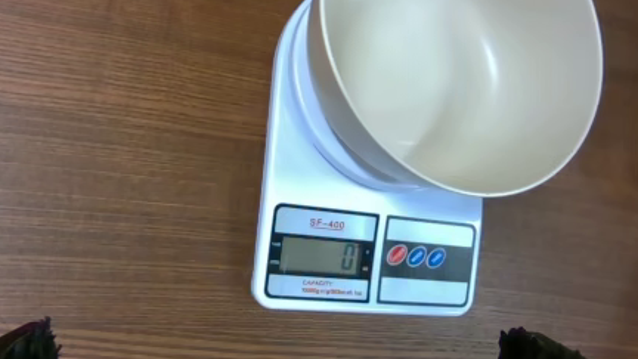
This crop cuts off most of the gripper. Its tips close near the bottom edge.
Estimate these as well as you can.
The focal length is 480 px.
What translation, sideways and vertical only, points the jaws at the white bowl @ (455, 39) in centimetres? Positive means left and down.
[-10.4, -2.1]
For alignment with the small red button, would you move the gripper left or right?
right
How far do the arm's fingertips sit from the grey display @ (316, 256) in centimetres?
19.3
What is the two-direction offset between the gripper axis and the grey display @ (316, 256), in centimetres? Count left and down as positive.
[-1.6, 9.4]
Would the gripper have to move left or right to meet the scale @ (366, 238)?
right
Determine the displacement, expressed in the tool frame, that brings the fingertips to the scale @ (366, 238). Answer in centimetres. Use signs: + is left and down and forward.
[-4.7, 8.9, 18.0]
